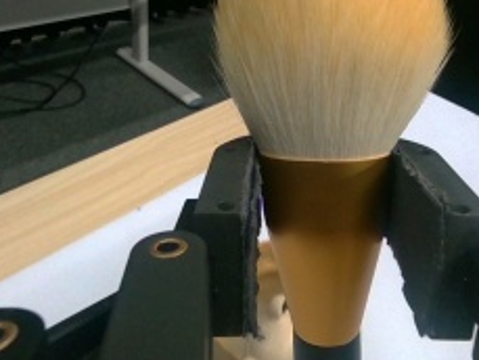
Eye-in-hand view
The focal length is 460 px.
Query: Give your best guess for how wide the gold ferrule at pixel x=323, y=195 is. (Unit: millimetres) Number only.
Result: 22
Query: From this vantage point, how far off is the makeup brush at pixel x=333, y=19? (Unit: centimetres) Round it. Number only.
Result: 8
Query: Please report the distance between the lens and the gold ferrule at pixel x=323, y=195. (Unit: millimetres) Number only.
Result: 87
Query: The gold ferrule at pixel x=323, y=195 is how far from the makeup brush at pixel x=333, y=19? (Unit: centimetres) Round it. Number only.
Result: 3
